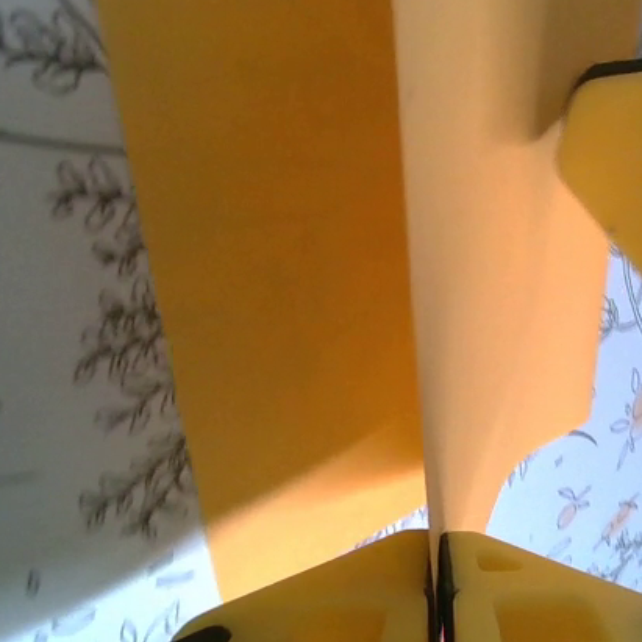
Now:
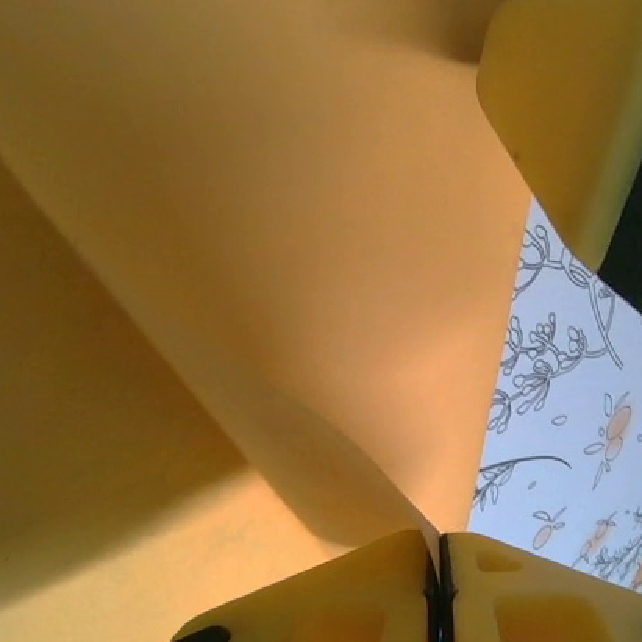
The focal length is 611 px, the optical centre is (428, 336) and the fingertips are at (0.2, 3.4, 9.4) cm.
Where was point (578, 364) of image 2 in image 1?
[609, 336]
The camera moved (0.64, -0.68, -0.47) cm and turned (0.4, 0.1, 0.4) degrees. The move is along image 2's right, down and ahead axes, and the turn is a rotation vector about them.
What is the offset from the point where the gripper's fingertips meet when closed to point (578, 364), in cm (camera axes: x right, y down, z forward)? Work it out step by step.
In image 1: (609, 336)
Lens distortion: small
Corrected for the turn = (609, 336) rotated by (-0.4, -0.1, -0.4) degrees = (608, 339)
Parallax in x = 608 − 578 = 30 px
Pixels from centre = 608 − 428 = 180 px
Depth = (focal length × move right − pixels from centre × move ahead) / parallax = (611 × 0.64 − 180 × (-0.47)) / 30 = (391.04 − (-84.6)) / 30 = 475.64 / 30 = 15.9 cm
Right of the camera = (x − centre x) × depth / focal length = (578 − 428) × 15.9 / 611 = 3.9 cm
Down from the camera = (y − centre y) × depth / focal length = (364 − 336) × 15.9 / 611 = 0.7 cm
Offset = (right, down, depth) − fingertips = (3.9, 0.7, 15.9) − (0.2, 3.4, 9.4) = (3.7, -2.7, 6.5) cm
Between the fingers? no
